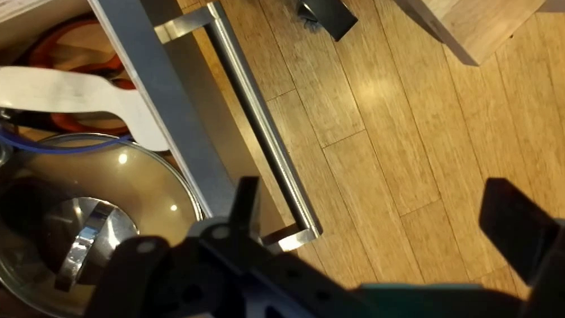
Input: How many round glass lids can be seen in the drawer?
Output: There is one round glass lid in the drawer.
Input: Which is further into the scene, the spot at (x=468, y=14) or the steel bar handle at (x=266, y=126)?
Output: The spot at (x=468, y=14).
Input: Measure the straight-line distance from the surface at (x=185, y=0) to the spot at (x=468, y=14).
Output: 858 millimetres.
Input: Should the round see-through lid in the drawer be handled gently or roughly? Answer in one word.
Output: Gently
Input: In terms of distance to the camera, which is greater: the surface at (x=52, y=178) or the surface at (x=307, y=10)?
Output: The surface at (x=307, y=10).
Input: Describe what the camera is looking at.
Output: The camera looks down at an open drawer with a metal bar handle, above a light wooden floor. Inside the drawer are a round glass lid, a white utensil-like object and some orange and blue items. Dark gripper parts are visible along the bottom and right of the view.
